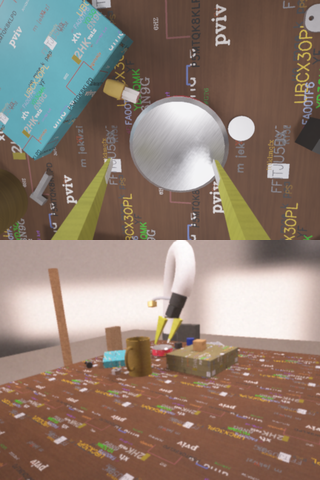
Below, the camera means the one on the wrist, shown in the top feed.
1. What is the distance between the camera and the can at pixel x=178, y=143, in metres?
0.160 metres
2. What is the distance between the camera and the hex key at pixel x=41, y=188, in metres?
0.222 metres
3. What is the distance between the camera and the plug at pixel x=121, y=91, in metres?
0.183 metres
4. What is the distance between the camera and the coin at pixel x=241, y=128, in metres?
0.183 metres
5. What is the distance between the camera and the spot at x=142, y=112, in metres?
0.164 metres
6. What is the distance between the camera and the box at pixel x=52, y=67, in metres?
0.178 metres
